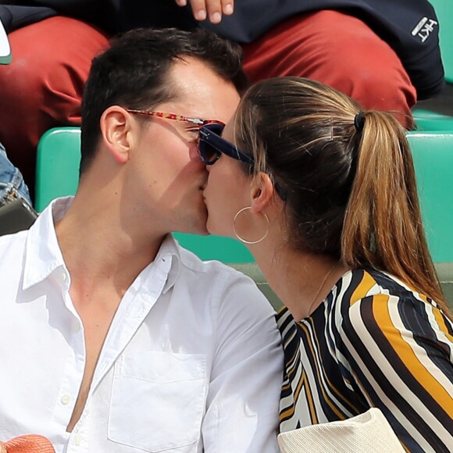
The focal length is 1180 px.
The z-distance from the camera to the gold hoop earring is 1.5 metres.
